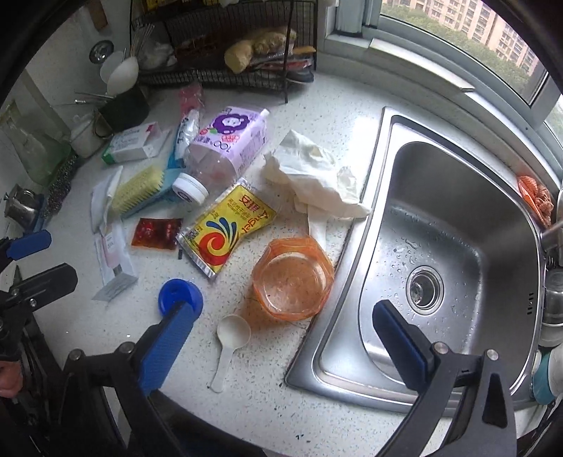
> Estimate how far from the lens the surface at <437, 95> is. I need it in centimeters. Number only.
24.6
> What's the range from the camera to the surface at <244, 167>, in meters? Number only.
0.224
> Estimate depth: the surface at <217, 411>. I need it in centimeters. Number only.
15.4
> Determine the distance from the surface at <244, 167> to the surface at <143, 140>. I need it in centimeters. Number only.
18.4
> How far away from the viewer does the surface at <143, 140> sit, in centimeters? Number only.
24.8
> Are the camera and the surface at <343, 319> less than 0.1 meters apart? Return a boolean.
False
